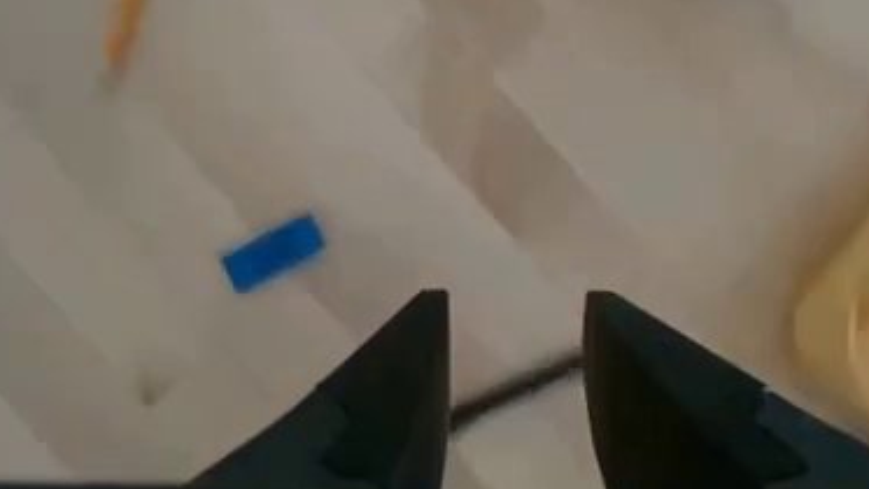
### Relative to my gripper, is the blue crayon located at (287, 245) on the left or the right?
left

### Is the blue crayon located at (287, 245) still farther away than 0.2 m along the line the tool tip is pointing? Yes or no?
Yes.

